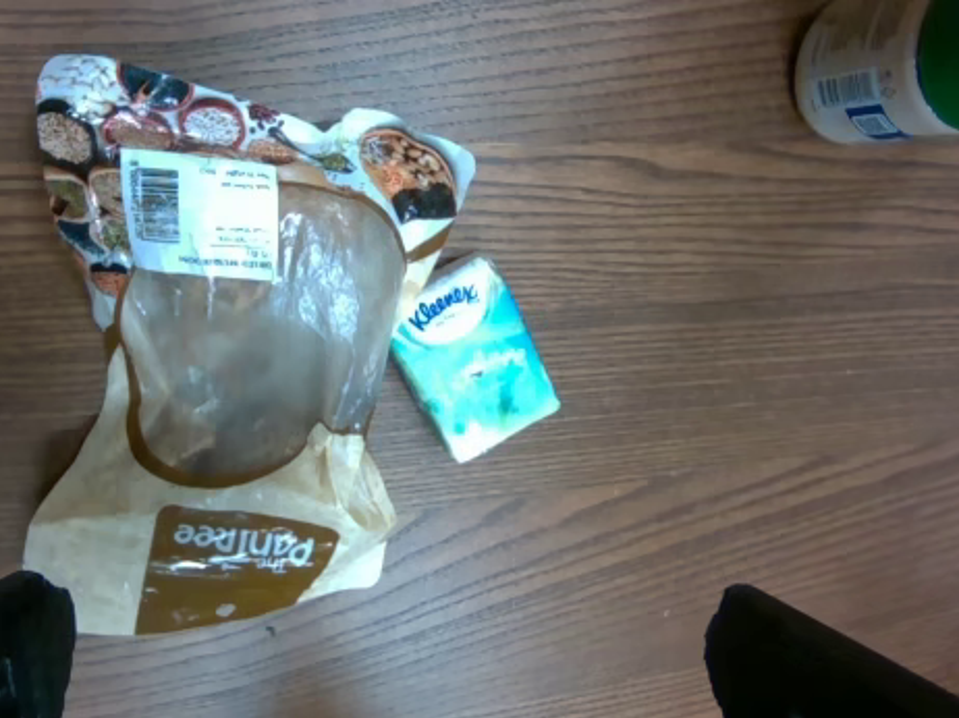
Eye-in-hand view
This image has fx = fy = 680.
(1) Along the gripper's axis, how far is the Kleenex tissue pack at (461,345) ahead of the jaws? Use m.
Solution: 0.180 meters
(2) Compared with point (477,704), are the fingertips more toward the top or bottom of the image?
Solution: top
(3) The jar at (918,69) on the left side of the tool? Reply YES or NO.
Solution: NO
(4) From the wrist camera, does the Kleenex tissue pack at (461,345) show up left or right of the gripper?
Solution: right
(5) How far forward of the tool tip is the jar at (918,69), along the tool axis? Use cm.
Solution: 20.7 centimeters
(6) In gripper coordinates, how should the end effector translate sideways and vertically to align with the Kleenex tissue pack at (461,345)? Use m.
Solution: right 0.031 meters / down 0.037 meters
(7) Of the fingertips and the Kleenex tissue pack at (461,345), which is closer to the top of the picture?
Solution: the Kleenex tissue pack at (461,345)
